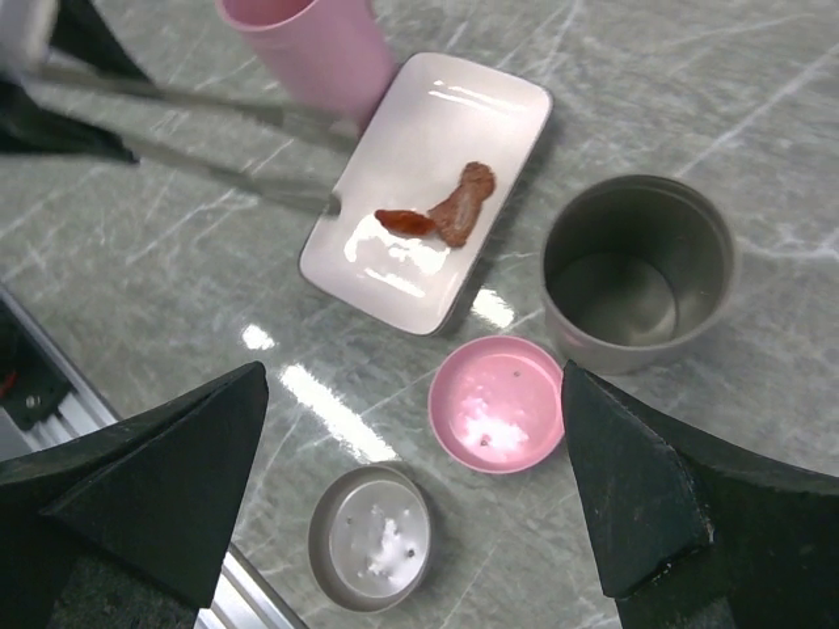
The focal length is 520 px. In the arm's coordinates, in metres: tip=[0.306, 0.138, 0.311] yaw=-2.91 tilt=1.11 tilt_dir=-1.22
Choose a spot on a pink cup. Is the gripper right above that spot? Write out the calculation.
Pink cup: at (321, 46)
Spot straight below the gripper: (512, 409)
Gap right in the picture ≈ -0.129 m
Gap up in the picture ≈ 0.280 m
Picture right, in the arm's axes = (cos(yaw), sin(yaw)) = (cos(-2.91), sin(-2.91)) = (-0.973, -0.230)
Picture up, in the arm's axes = (-sin(yaw), cos(yaw)) = (0.230, -0.973)
Move = gap right × picture right + gap up × picture up = -0.129 × (-0.973, -0.230) + 0.280 × (0.230, -0.973) = (0.190, -0.243) m
Goal = tip + move = (0.306, 0.138) + (0.190, -0.243) = (0.496, -0.105) m
Length of the move = √(0.190² + (-0.243)²) = 0.308 m
Lined up (within 0.02 m)? 0.308 ≥ 0.02, so no
